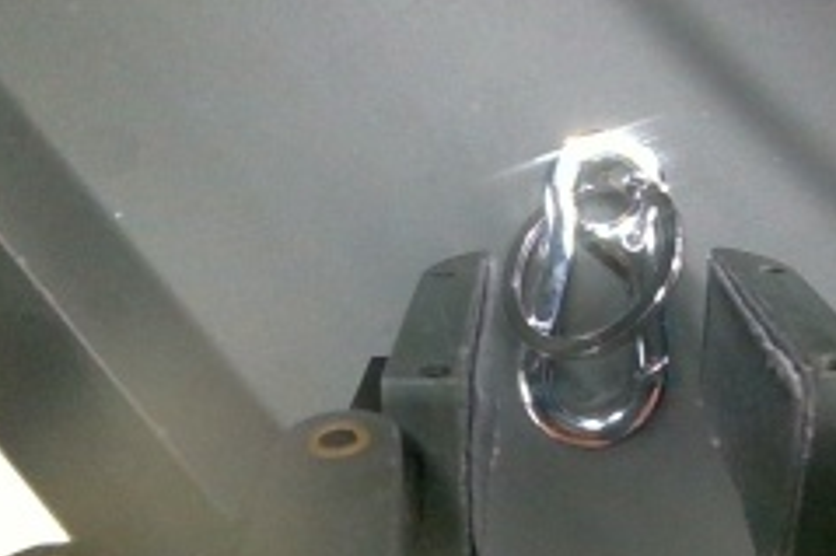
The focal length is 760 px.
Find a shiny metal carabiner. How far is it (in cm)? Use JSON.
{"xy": [610, 215], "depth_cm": 10.7}
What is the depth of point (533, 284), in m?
0.106
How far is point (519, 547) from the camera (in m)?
0.125
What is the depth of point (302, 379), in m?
0.126
